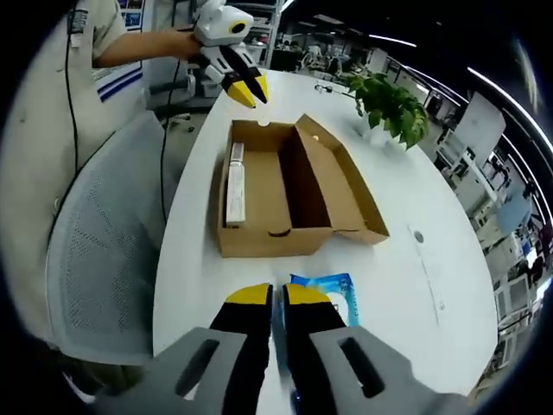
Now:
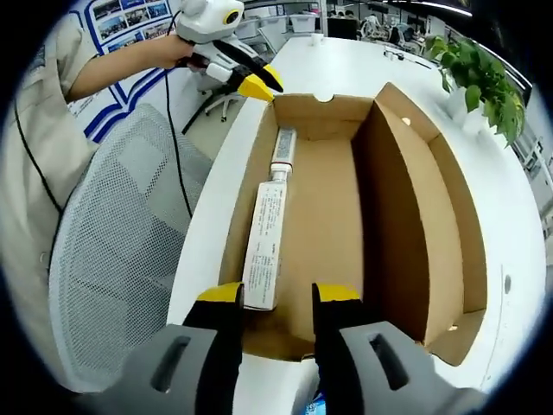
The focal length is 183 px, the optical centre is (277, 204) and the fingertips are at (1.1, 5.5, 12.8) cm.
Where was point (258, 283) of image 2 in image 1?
[235, 209]
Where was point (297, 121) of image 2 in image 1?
[244, 137]
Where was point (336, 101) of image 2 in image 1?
[271, 126]
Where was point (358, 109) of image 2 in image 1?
[284, 131]
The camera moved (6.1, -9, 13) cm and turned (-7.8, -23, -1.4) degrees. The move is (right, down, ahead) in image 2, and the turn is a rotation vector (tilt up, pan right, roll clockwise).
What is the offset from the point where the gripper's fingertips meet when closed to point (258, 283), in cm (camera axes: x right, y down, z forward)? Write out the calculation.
Match in image 1: (235, 209)
Lens distortion: small
Corrected for the turn = (235, 209) rotated by (7.8, 23, 1.4) degrees = (310, 184)
Shift in y = 184 - 283 = -99 px
Pixels from centre = 184 - 204 = -20 px
Depth = (focal length * move down - pixels from centre * move ahead) / shift = (183 * (-9) - (-20) * 13) / (-99) = (-1647 - (-260)) / (-99) = -1387 / (-99) = 14.0 cm
Right of the camera: about -1.5 cm
Down from the camera: about 6.5 cm
Offset = (right, down, depth) - fingertips = (-1.5, 6.5, 14.0) - (1.1, 5.5, 12.8) = (-2.6, 1.0, 1.2) cm
Between the fingers? maybe
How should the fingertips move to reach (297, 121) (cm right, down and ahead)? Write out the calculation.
Match in image 1: (244, 137)
Lens distortion: too large to triangulate
Depth: about 26.0 cm
Right of the camera: about 3.1 cm
Down from the camera: about -12.8 cm
Offset = (right, down, depth) - fingertips = (3.1, -12.8, 26.0) - (1.1, 5.5, 12.8) = (2.0, -18.3, 13.2) cm
Between the fingers? no
